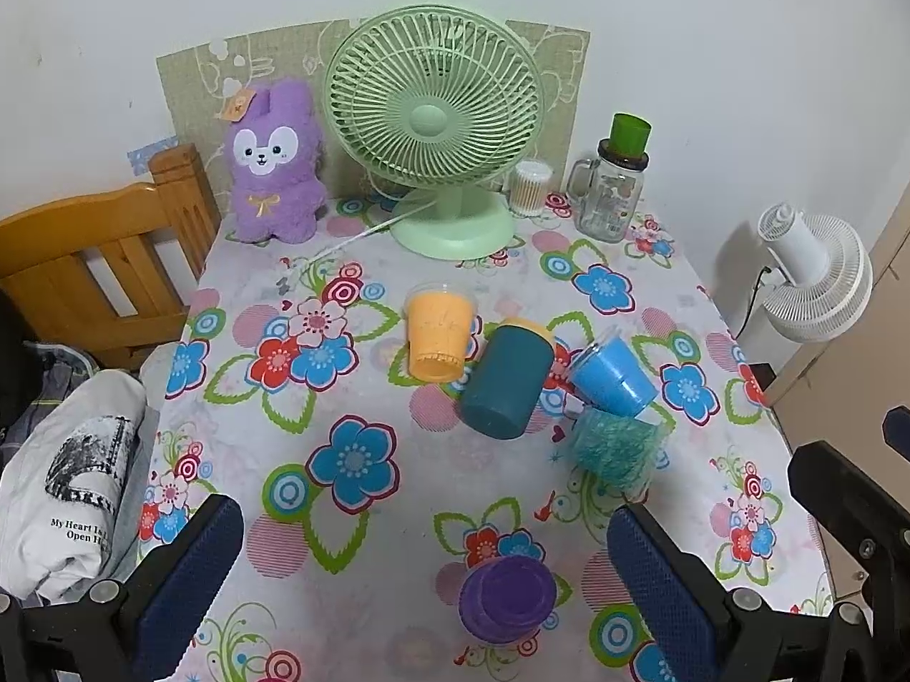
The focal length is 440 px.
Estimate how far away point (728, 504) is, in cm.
35.8
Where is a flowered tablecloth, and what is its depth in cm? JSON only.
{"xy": [346, 625], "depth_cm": 31.0}
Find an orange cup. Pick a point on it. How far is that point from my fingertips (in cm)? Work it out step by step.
Where the fingertips would meet: at (421, 487), depth ≈ 13.1 cm
Orange cup: at (438, 336), depth ≈ 41.2 cm
Forward = object depth - fingertip depth = 41.2 - 13.1 = 28.1 cm
Right of the fingertips ≈ 1.5 cm
Down from the fingertips ≈ -6.9 cm
Distance = √(forward² + right² + down²) = √(28.1² + 1.5² + (-6.9)²) = 29.0 cm
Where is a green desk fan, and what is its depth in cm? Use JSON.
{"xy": [432, 118], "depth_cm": 35.7}
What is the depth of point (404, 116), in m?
0.361
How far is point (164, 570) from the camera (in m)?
0.072
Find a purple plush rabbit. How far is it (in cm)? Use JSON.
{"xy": [272, 164], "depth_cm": 49.6}
